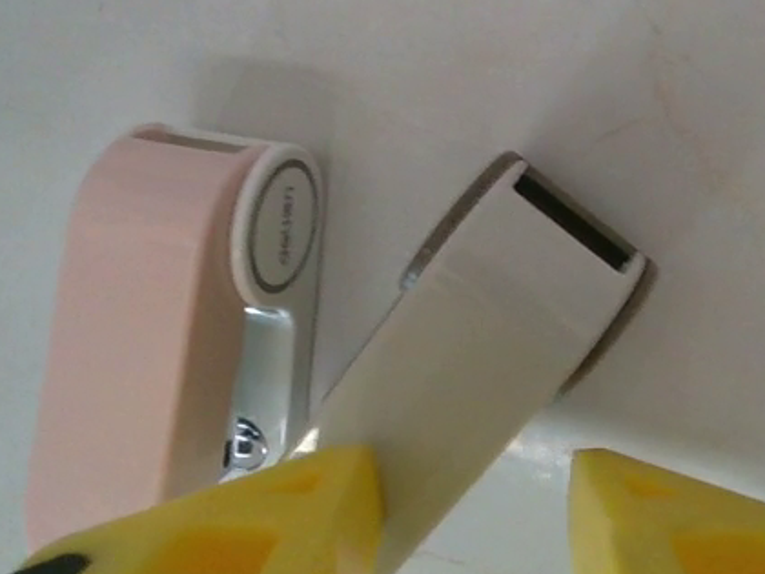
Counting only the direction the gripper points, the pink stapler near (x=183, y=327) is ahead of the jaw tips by 9 mm.
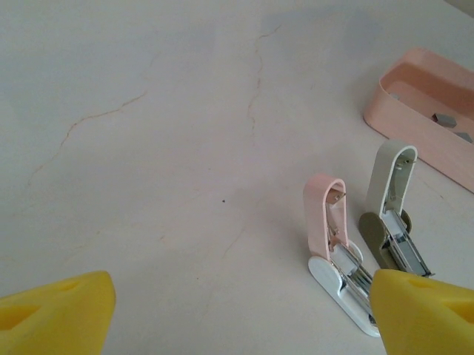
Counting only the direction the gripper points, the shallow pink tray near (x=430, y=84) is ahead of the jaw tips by 296 mm.
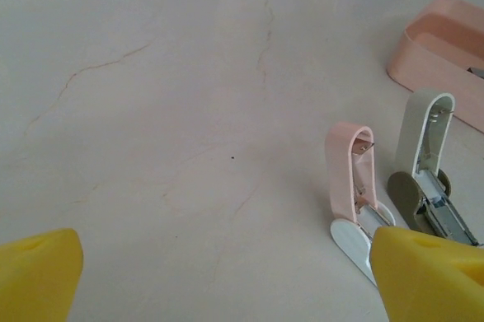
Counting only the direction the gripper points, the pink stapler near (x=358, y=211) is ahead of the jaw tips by 77 mm.
